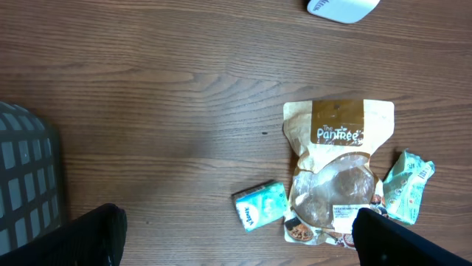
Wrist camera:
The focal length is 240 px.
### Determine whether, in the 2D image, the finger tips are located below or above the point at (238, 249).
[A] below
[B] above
B

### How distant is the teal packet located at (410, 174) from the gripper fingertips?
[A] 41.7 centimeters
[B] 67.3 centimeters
A

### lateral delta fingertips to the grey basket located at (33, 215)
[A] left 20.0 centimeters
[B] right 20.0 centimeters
A

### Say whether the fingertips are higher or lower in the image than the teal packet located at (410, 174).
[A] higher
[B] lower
B

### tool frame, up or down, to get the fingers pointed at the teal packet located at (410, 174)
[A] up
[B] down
B

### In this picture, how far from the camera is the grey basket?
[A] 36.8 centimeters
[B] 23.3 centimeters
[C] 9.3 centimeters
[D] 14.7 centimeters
B

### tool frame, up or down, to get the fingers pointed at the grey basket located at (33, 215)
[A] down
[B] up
A

